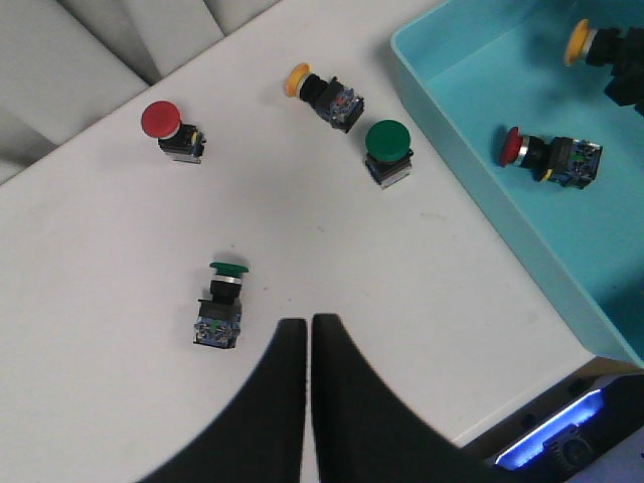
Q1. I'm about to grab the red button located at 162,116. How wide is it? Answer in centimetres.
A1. My estimate is 3.8 centimetres.

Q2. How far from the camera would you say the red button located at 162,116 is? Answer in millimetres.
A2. 465 millimetres.

